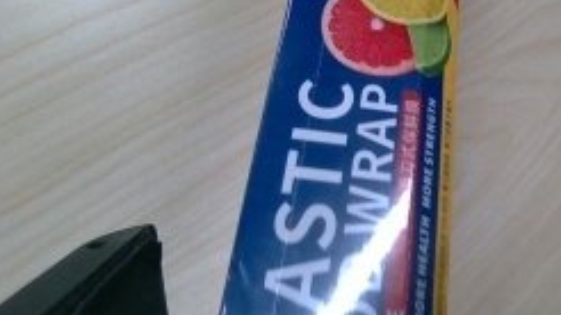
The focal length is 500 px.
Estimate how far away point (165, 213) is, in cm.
16.2
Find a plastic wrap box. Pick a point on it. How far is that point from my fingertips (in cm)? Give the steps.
Where the fingertips would meet: pixel (393, 243), depth ≈ 11.4 cm
Plastic wrap box: pixel (347, 233), depth ≈ 11.1 cm
Ahead = object depth - fingertip depth = 11.1 - 11.4 = -0.3 cm
Right of the fingertips ≈ -1.0 cm
Down from the fingertips ≈ -0.2 cm
Straight-line distance = √(ahead² + right² + down²) = √((-0.3)² + (-1.0)² + (-0.2)²) = 1.1 cm
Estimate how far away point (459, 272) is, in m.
0.17
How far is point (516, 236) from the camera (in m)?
0.18
